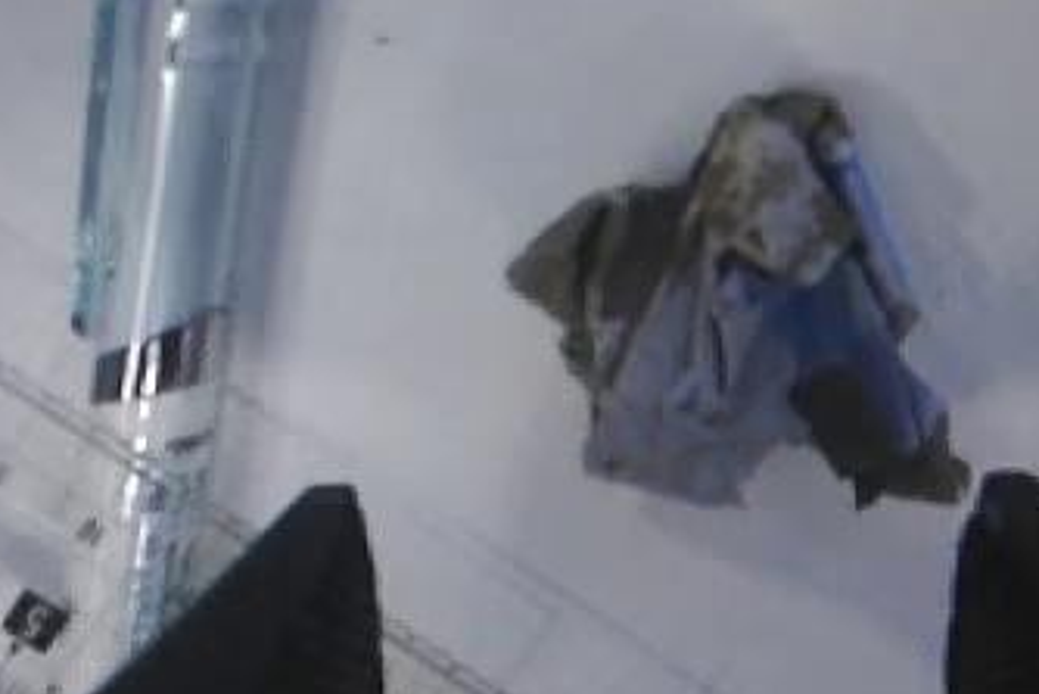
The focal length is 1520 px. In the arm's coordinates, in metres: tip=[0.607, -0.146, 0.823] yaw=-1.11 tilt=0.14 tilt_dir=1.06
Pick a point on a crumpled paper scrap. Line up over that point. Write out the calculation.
Crumpled paper scrap: at (738, 303)
Spot straight below the gripper: (661, 463)
Gap right in the picture: about 0.006 m
Gap up in the picture: about 0.013 m
Picture right, in the arm's axes = (cos(yaw), sin(yaw)) = (cos(-1.11), sin(-1.11)) = (0.445, -0.896)
Picture up, in the arm's axes = (-sin(yaw), cos(yaw)) = (0.896, 0.445)
Move = gap right * picture right + gap up * picture up = 0.006 * (0.445, -0.896) + 0.013 * (0.896, 0.445) = (0.014, 0.000) m
New position = tip + move = (0.607, -0.146) + (0.014, 0.000) = (0.621, -0.146) m
Distance to move = sqrt(0.014^2 + 0.000^2) = 0.014 m
Lined up before moving (within 0.02 m)? 0.014 < 0.02, so yes
